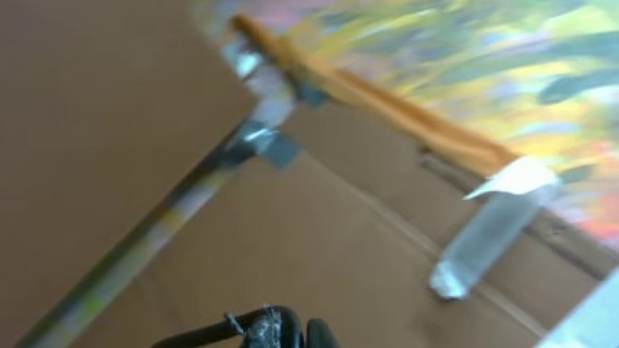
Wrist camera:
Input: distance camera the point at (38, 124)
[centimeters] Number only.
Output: 49.4
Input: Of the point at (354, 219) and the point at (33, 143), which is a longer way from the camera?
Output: point at (354, 219)
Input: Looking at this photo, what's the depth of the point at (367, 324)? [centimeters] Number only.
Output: 57.7
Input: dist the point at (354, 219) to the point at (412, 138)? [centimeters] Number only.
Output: 14.5
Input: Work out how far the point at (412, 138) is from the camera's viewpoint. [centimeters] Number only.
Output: 67.5
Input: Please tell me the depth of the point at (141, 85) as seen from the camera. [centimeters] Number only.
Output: 54.8
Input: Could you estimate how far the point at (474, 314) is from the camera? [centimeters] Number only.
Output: 54.5
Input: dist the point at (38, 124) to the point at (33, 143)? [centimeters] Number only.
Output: 2.2
